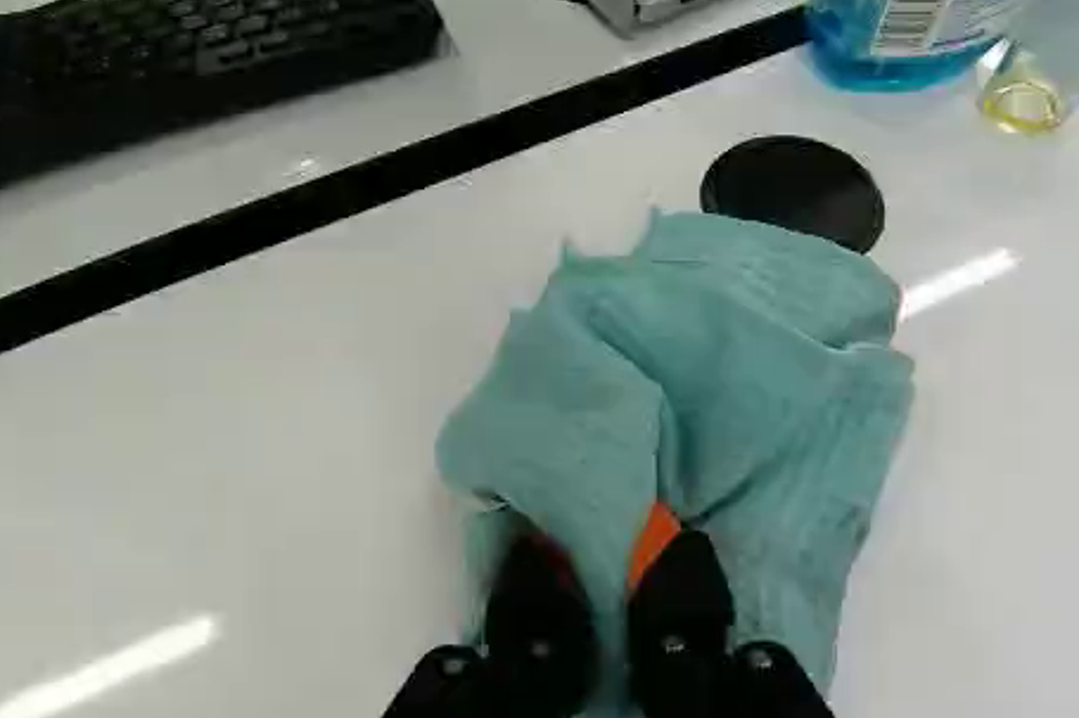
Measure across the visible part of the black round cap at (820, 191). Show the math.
Real size ≈ 8.9 cm
Edge pixels: (711, 163), (883, 208)
Size in pixels = √((883 − 711)² + (208 − 163)²) = 178 px
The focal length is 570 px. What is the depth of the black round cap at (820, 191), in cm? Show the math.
Distance = focal length × real size / size in pixels = 570 × 8.9 / 178 = 28.5 cm
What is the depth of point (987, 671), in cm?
19.7
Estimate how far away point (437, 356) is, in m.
0.25
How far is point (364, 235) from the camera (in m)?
0.28
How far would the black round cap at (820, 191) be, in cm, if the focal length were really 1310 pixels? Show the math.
Distance = focal length × real size / size in pixels = 1310 × 8.9 / 178 = 65.5 cm
